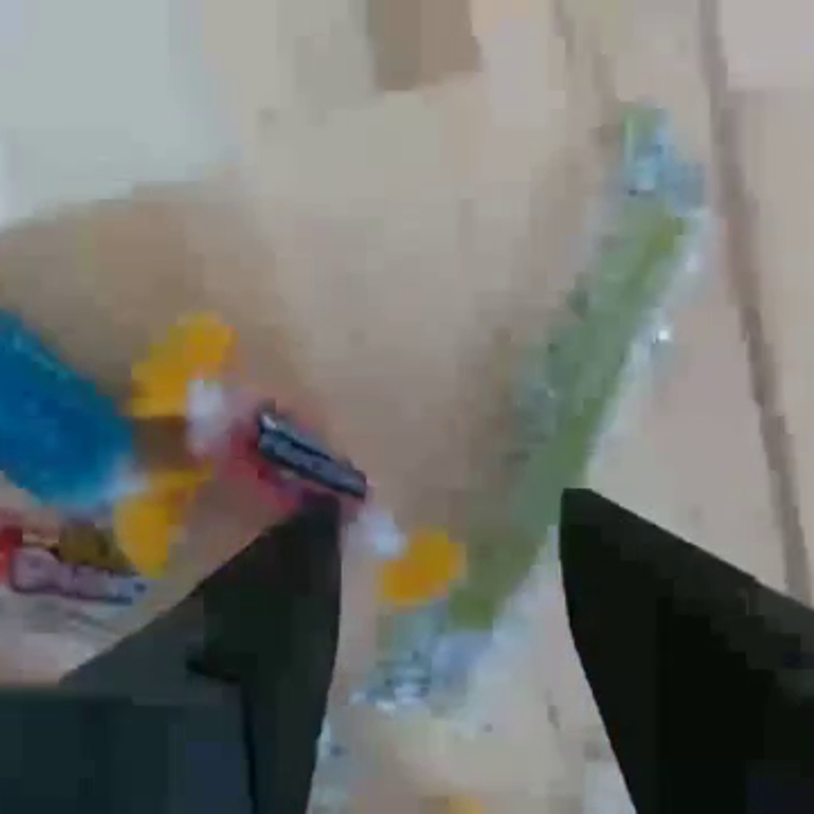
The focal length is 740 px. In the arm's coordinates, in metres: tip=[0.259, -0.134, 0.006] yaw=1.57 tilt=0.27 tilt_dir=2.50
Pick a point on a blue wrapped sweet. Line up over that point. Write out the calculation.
Blue wrapped sweet: pixel (32, 423)
Going straight down, the gripper lands at: (459, 535)
Offset right in the image ≈ -0.054 m
Offset up in the image ≈ 0.021 m
Image right, in the arm's axes = (cos(yaw), sin(yaw)) = (cos(1.57), sin(1.57)) = (0.001, 1.000)
Image up, in the arm's axes = (-sin(yaw), cos(yaw)) = (-1.000, 0.001)
Move = offset right · image right + offset up · image up = -0.054 · (0.001, 1.000) + 0.021 · (-1.000, 0.001) = (-0.021, -0.054) m
Goal = tip + move = (0.259, -0.134) + (-0.021, -0.054) = (0.238, -0.188) m
Length of the move = √((-0.021)² + (-0.054)²) = 0.058 m
Lined up before the move (within 0.02 m)? 0.058 ≥ 0.02, so no
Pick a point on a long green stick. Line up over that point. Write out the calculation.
Long green stick: pixel (568, 387)
Going straight down, the gripper lands at: (459, 535)
Offset right in the image ≈ 0.012 m
Offset up in the image ≈ 0.023 m
Image right, in the arm's axes = (cos(yaw), sin(yaw)) = (cos(1.57), sin(1.57)) = (0.001, 1.000)
Image up, in the arm's axes = (-sin(yaw), cos(yaw)) = (-1.000, 0.001)
Move = offset right · image right + offset up · image up = 0.012 · (0.001, 1.000) + 0.023 · (-1.000, 0.001) = (-0.023, 0.012) m
Goal = tip + move = (0.259, -0.134) + (-0.023, 0.012) = (0.236, -0.122) m
Length of the move = √((-0.023)² + 0.012²) = 0.026 m
Lined up before the move (within 0.02 m)? 0.026 ≥ 0.02, so no
